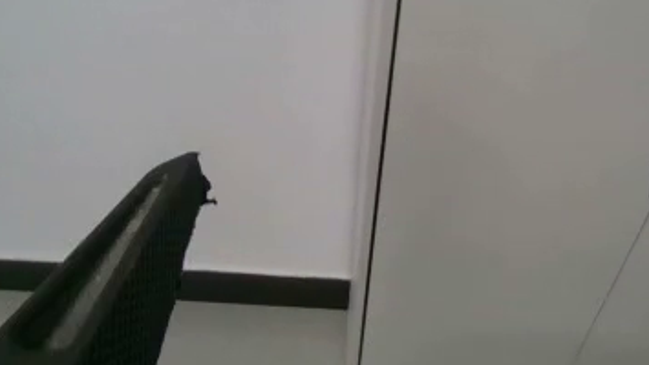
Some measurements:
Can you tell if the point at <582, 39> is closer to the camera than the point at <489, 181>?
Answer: Yes
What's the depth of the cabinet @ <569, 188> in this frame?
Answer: Roughly 42.8 centimetres
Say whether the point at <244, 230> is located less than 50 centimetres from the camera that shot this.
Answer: No
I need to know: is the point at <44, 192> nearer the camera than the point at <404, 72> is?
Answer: No
